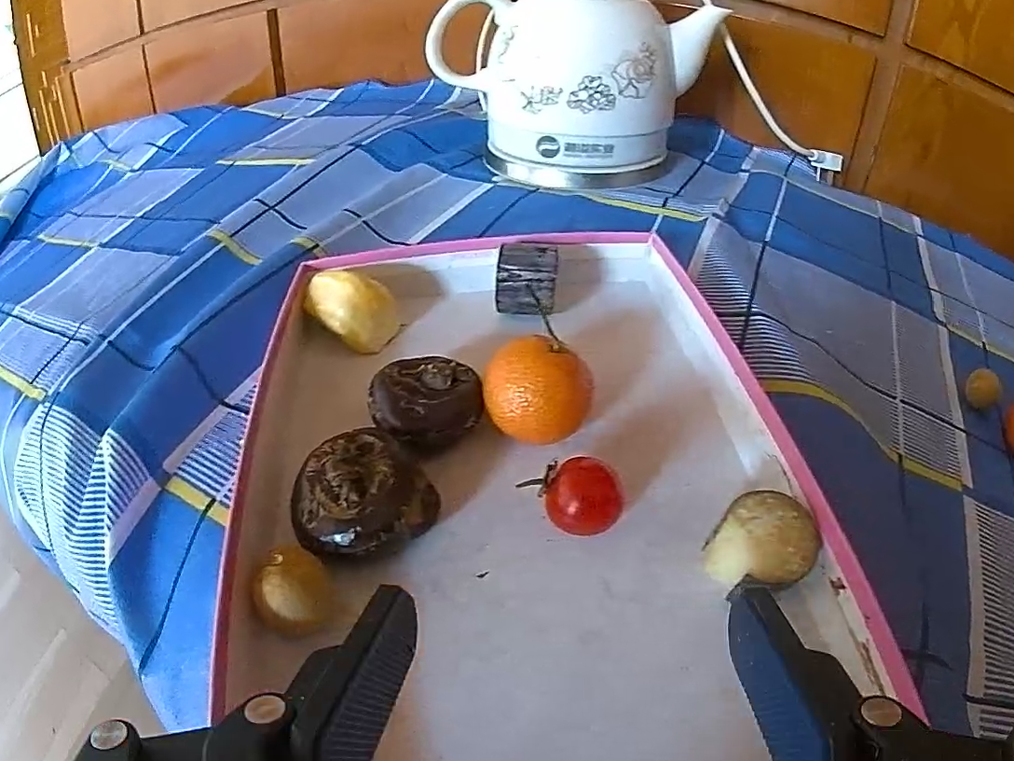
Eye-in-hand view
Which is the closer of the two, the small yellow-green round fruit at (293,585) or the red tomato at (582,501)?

The small yellow-green round fruit is closer to the camera.

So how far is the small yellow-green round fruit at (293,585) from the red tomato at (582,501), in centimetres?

Close to 9.4 cm.

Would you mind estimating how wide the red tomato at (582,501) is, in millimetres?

About 25 mm, judging by the image.

